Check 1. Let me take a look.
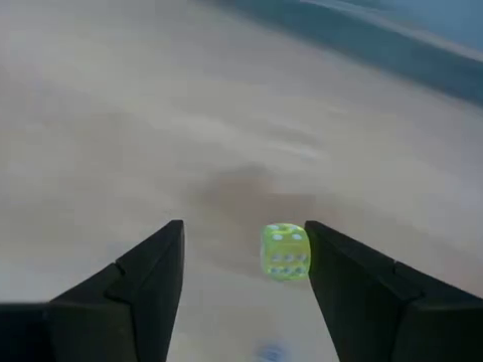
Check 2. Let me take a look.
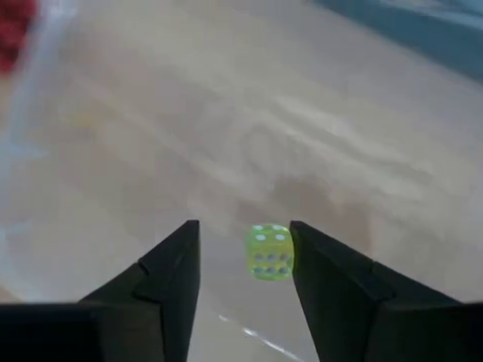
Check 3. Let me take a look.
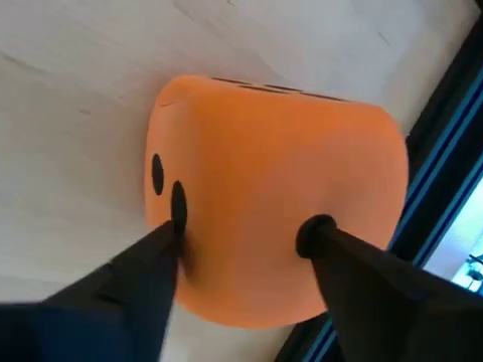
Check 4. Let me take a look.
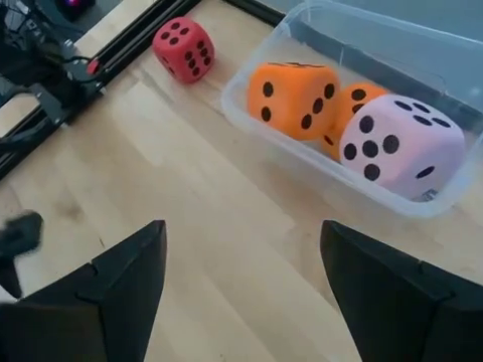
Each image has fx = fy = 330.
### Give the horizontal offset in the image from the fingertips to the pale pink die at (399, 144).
0.152 m right

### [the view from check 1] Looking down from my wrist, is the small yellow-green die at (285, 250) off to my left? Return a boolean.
false

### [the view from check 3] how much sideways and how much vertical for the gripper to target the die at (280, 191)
0.007 m right / 0.021 m up

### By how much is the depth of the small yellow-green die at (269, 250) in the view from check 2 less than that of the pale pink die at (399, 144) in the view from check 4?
0.180 m

